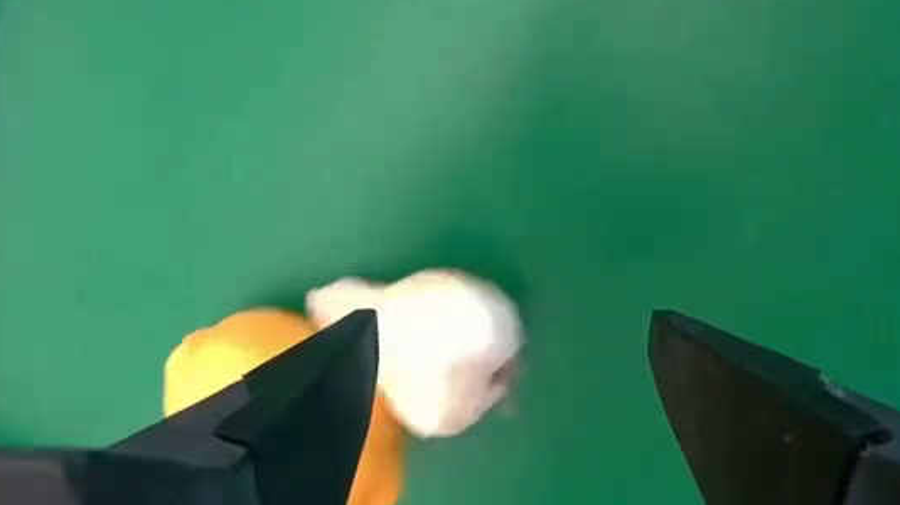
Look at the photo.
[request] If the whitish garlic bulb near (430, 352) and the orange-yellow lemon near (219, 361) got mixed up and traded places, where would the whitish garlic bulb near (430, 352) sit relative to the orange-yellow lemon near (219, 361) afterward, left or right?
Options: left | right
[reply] left
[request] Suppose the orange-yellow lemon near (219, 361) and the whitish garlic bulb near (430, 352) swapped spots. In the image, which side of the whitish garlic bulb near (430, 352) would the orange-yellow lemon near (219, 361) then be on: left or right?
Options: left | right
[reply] right
